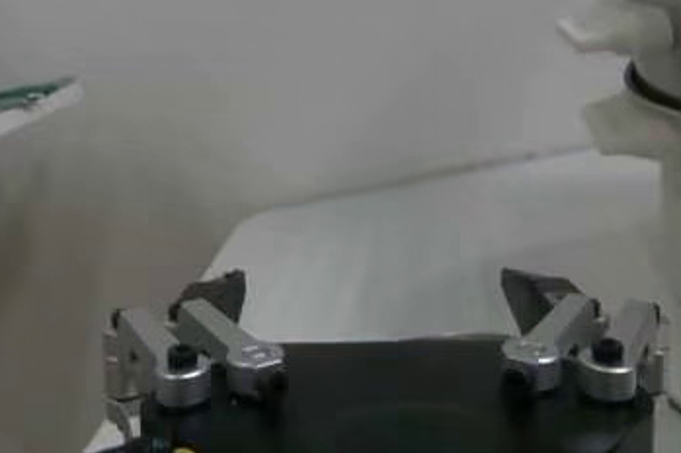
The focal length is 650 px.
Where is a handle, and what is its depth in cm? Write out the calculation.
Position in the image: (623, 26)
Edges: (557, 27), (672, 27)
Apparent span = 672 - 557 = 115 px
Physical span: about 6.1 cm
Depth = focal length * physical span / apparent span = 650 * 6.1 / 115 = 34.5 cm
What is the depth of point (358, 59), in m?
0.718
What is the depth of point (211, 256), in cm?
82.1
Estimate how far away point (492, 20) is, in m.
0.680
